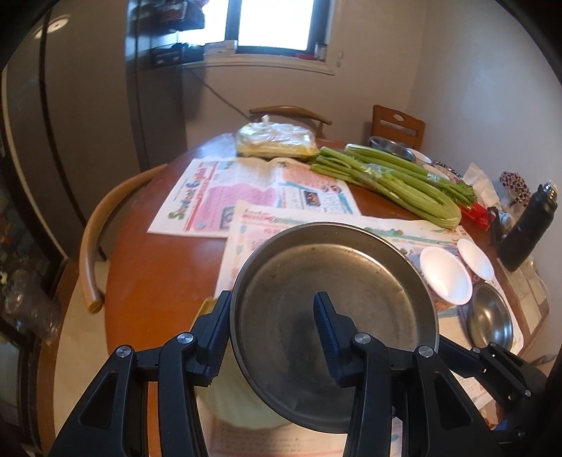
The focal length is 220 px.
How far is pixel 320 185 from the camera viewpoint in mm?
459

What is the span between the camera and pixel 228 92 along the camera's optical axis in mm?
1059

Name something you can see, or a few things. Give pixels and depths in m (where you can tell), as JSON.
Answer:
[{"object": "bagged food packet", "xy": [274, 141], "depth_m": 0.489}, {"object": "black bottle", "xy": [527, 229]}, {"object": "round steel plate", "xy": [333, 281], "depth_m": 0.146}, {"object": "round wooden table", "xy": [158, 281], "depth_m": 0.253}, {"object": "pale yellow plate", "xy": [239, 401], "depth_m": 0.169}]

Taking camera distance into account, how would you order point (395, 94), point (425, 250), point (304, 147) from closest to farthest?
1. point (425, 250)
2. point (304, 147)
3. point (395, 94)

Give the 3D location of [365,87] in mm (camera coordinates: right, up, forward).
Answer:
(584, 1010, 1079)

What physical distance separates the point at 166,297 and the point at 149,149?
2.545ft

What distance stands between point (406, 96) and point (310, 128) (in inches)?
32.01

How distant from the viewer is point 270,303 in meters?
0.13

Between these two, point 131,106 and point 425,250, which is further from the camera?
point 131,106

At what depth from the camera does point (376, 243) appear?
6.00 inches

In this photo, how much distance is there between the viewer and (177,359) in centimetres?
6.4

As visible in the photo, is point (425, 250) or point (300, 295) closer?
point (300, 295)

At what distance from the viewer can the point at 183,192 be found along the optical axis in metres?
0.39

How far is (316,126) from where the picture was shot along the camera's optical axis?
48.73 inches

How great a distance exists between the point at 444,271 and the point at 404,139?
1.23 meters

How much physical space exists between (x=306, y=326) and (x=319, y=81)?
1.41 m

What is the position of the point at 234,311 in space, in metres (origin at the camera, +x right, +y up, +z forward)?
(-0.021, -0.035, 0.104)

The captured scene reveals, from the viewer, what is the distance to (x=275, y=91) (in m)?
1.09
